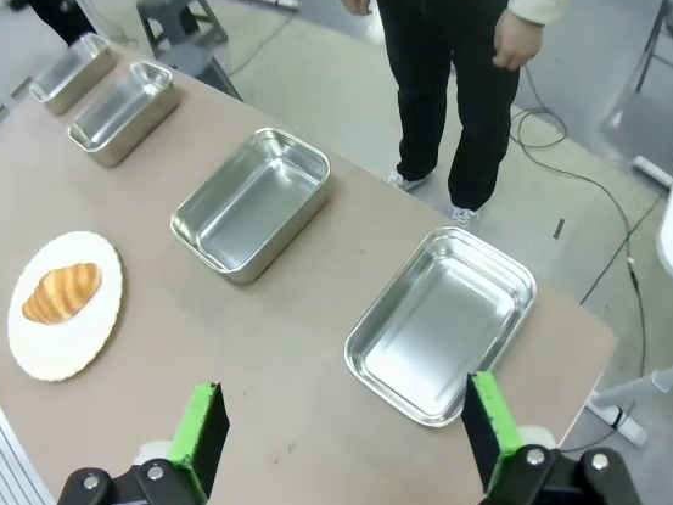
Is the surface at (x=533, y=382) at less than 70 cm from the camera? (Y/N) Y
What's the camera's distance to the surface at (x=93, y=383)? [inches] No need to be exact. 19 in
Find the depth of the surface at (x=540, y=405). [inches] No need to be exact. 16 in
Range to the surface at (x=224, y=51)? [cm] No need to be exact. 218 cm
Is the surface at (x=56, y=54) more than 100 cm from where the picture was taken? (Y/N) Y
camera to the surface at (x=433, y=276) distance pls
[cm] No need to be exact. 48 cm
